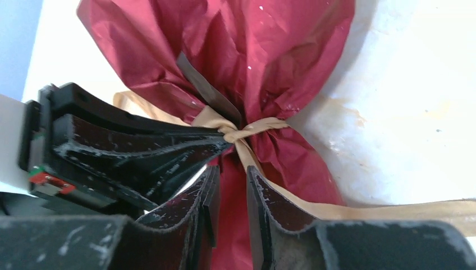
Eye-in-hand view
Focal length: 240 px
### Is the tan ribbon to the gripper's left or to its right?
right

